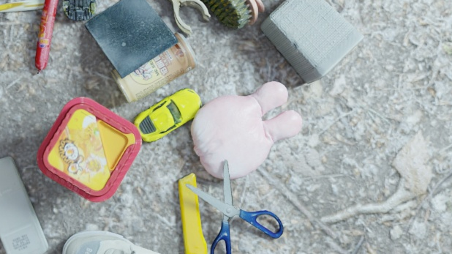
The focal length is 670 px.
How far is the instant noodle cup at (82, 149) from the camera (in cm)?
92.2
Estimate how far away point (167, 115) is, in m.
0.96
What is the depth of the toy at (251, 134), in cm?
97.1
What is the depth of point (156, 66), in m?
0.94
